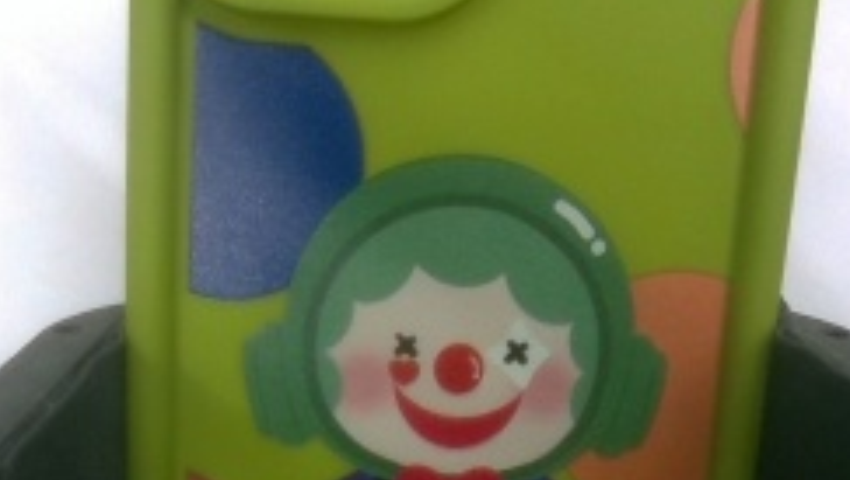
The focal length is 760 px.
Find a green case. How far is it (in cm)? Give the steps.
Location: (466, 124)
Opposite edges: (127, 290), (778, 290)
Apparent size = 778 - 127 = 651 px
Actual size ≈ 6.8 cm
Depth = focal length · actual size / apparent size = 760 · 6.8 / 651 = 7.9 cm
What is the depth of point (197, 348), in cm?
8.0
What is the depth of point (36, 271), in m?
0.150
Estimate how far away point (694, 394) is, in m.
0.081
